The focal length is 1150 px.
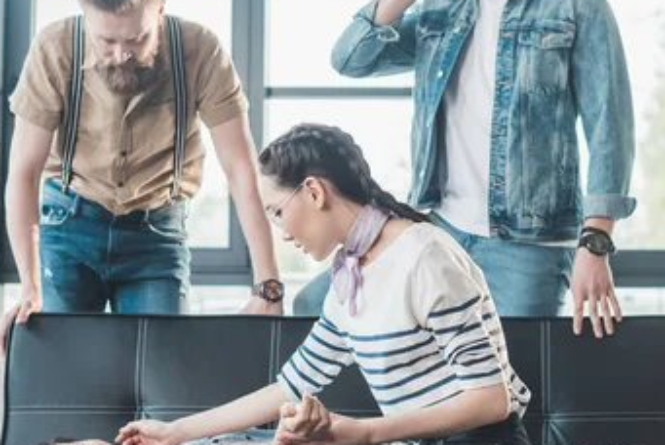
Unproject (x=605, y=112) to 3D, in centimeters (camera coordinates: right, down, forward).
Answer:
(57, -23, 238)

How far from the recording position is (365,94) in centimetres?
405

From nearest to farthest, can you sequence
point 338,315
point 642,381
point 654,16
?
point 338,315 < point 642,381 < point 654,16

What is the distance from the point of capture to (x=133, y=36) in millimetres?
2437

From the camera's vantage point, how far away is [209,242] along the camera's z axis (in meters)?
4.04

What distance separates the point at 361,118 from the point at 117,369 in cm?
184

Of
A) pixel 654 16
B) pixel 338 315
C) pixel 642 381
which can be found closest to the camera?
pixel 338 315

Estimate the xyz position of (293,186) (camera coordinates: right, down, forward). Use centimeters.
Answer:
(-6, -6, 190)

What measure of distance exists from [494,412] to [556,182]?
77 cm

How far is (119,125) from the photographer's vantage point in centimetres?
257

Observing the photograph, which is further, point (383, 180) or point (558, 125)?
point (383, 180)

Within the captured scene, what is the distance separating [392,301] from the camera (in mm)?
1836

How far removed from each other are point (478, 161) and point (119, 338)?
0.85 meters

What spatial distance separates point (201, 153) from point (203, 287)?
1.38 metres

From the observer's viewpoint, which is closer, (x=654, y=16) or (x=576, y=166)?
(x=576, y=166)

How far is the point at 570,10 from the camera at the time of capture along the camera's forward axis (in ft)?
7.95

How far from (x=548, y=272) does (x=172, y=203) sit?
0.87 meters

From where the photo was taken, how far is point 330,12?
13.5ft

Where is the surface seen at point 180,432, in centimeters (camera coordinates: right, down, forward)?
(-29, 40, 225)

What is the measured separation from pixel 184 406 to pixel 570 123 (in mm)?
1013

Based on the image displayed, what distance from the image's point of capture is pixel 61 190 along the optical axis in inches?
103

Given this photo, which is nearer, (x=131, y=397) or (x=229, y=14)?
(x=131, y=397)

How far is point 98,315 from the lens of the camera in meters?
2.46
